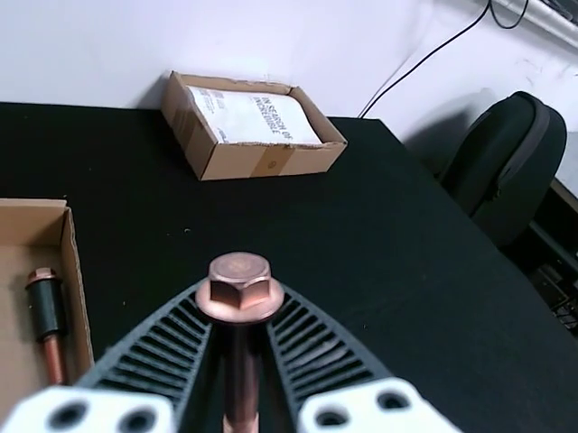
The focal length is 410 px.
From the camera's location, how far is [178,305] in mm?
105

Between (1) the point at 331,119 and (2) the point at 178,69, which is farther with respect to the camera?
(1) the point at 331,119

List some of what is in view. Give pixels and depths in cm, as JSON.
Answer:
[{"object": "copper bolt", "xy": [239, 290], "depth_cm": 10.1}]

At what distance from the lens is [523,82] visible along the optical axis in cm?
86.8

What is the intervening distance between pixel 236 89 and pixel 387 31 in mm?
228

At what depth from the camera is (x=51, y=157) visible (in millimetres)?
359

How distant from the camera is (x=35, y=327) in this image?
9.70 inches

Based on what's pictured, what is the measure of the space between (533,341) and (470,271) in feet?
0.333

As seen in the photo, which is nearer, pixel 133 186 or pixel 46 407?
pixel 46 407

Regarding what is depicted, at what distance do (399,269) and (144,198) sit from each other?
280 millimetres

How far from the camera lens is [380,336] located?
1.236 ft

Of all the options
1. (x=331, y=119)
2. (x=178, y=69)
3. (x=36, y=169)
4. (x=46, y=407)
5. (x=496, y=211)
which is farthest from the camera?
(x=496, y=211)

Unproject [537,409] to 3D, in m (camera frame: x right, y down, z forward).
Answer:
(0.243, 0.189, 0.396)

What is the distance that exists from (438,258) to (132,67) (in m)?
0.408

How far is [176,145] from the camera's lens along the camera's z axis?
1.446 ft

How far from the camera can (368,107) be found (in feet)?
2.189

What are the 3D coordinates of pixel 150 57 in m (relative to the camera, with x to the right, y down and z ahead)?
(-0.139, -0.160, 0.414)

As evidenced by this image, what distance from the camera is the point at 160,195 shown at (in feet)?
1.255
